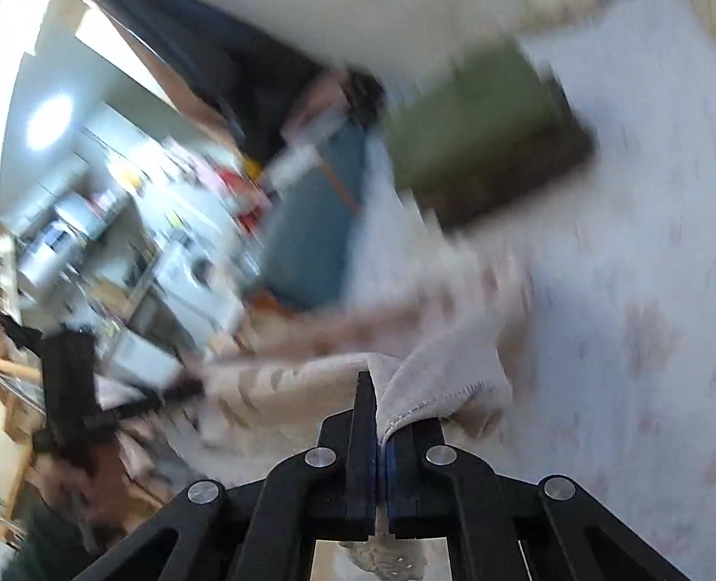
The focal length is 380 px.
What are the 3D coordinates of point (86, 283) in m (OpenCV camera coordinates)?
(-2.005, -0.047, 2.260)

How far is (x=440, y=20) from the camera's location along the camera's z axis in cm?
123.0

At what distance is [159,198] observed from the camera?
269.3cm

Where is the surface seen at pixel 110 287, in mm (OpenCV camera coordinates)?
(-1837, -17, 2367)

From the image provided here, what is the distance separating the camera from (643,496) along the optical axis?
8.63 inches

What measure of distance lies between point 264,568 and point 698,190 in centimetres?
52.1

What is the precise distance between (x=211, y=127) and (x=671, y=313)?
1384 mm

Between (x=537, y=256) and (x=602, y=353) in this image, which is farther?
(x=537, y=256)

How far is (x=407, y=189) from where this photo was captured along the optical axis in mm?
587

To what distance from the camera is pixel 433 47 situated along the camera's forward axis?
1.318 m

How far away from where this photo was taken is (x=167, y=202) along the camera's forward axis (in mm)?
2725

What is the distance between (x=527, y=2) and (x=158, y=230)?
2930mm

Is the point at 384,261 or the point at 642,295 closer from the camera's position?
the point at 642,295

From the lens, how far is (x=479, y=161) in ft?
1.701

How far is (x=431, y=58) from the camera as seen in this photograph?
4.444 feet

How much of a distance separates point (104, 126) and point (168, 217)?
98.4 centimetres

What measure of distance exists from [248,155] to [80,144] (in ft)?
7.902

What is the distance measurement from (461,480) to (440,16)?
165.4cm

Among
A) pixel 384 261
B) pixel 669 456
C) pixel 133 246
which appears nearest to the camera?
pixel 669 456

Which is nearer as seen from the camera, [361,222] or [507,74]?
[507,74]

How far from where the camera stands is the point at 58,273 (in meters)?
2.124

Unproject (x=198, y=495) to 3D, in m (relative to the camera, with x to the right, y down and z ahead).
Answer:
(-0.034, 0.043, 0.067)

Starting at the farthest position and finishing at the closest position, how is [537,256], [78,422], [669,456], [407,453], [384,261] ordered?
[384,261]
[537,256]
[78,422]
[669,456]
[407,453]
